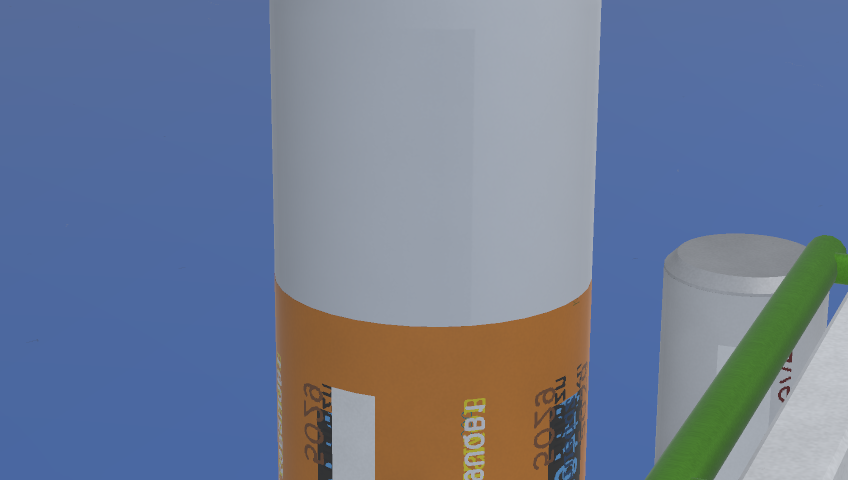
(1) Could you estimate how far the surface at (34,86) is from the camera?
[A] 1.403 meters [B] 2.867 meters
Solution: A
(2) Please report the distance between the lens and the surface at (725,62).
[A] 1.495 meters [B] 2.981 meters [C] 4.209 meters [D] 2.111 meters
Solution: A
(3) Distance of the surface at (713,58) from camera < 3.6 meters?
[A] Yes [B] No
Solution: A
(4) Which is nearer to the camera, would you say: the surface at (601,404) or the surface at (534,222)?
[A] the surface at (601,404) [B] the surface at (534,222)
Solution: B
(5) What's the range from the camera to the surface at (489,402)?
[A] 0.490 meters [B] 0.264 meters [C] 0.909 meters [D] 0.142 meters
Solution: A
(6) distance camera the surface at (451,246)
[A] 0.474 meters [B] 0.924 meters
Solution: A
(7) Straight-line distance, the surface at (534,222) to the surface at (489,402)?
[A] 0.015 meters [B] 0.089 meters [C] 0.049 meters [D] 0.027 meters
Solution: C
